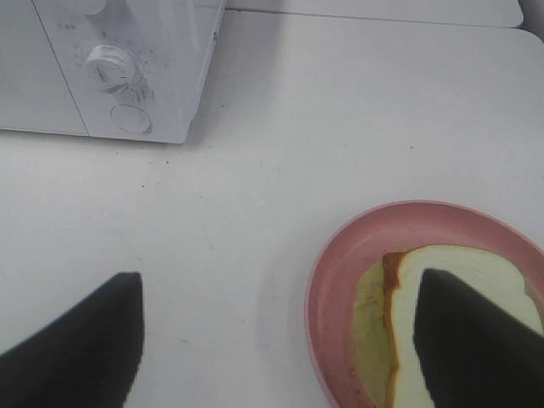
[request] Tell me the depth offset from the spot at (135, 28) to the spot at (211, 35).
A) 169 mm
B) 95 mm
[reply] A)
[request] Tell me the depth offset from the spot at (367, 384) to the spot at (3, 225).
A) 125 mm
B) 87 mm
C) 180 mm
[reply] B)
[request] Tell me the depth offset from the pink plate seen at (331, 258) to the spot at (161, 177).
A) 16 mm
B) 26 mm
C) 43 mm
D) 71 mm
[reply] D)
[request] Depth reading at the spot at (5, 307)?
A) 388 mm
B) 793 mm
[reply] A)
[request] Any idea how far the pink plate seen at (331, 258) is from the spot at (3, 225)?
A) 283 mm
B) 442 mm
C) 693 mm
D) 1084 mm
[reply] A)
[request] How far from the spot at (367, 384) is the spot at (135, 28)?
A) 1154 mm
B) 304 mm
C) 474 mm
D) 739 mm
[reply] B)
[request] Estimate how far from the lens the spot at (104, 114) is.
A) 820 mm
B) 235 mm
C) 439 mm
D) 126 mm
[reply] C)
